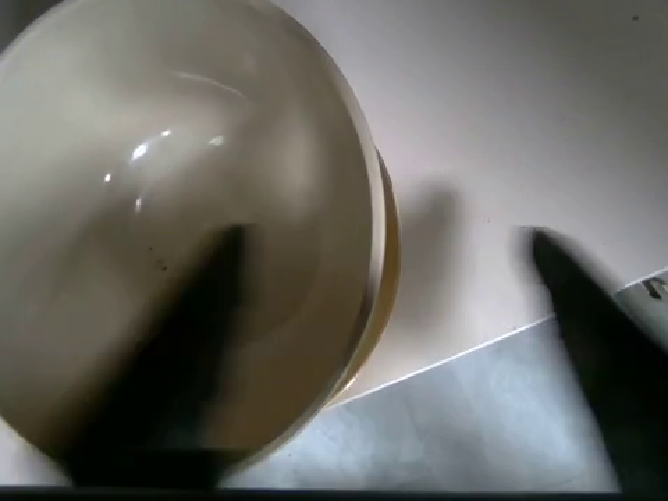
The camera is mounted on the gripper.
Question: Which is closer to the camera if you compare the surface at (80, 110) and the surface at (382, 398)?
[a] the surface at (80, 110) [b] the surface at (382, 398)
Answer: a

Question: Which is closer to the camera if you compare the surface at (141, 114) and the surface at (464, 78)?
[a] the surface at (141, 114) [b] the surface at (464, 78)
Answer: a

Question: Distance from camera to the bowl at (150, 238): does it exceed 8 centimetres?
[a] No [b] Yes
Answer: b

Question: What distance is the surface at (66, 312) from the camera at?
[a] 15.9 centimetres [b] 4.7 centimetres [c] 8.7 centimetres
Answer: a

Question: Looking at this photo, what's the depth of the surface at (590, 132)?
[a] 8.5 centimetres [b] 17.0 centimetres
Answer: b

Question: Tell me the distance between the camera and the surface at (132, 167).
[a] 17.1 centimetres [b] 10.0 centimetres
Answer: a

